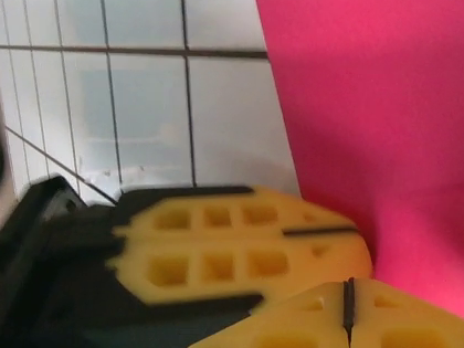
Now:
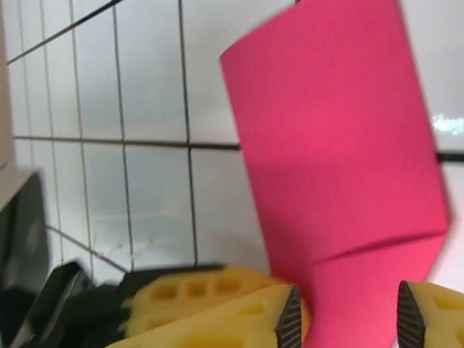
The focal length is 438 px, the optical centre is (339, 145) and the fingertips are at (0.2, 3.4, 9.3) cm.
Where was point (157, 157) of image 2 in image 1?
[147, 68]
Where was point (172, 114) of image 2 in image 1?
[166, 12]
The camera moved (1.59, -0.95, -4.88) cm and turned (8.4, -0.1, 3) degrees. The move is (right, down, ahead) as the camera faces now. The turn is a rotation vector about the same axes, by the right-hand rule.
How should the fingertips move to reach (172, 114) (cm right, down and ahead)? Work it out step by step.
Match in image 1: (166, 12)
Lens distortion: small
With the camera's turn undone = (166, 12) rotated by (-8.4, 0.1, -3) degrees = (167, 88)
Parallax in y = 88 - 114 = -26 px
Pixels from centre = 88 - 145 = -57 px
Depth = (focal length * move down - pixels from centre * move ahead) / parallax = (438 * (-0.95) - (-57) * (-4.88)) / (-26) = (-416.1 - 278.16) / (-26) = -694.26 / (-26) = 26.7 cm
Right of the camera = (x - centre x) * depth / focal length = (172 - 339) * 26.7 / 438 = -10.2 cm
Down from the camera = (y - centre y) * depth / focal length = (114 - 145) * 26.7 / 438 = -1.9 cm
From the fingertips = (right, down, depth) - fingertips = (-10.2, -1.9, 26.7) - (0.2, 3.4, 9.3) = (-10.4, -5.3, 17.4) cm
Would the fingertips close on that exact spot? no
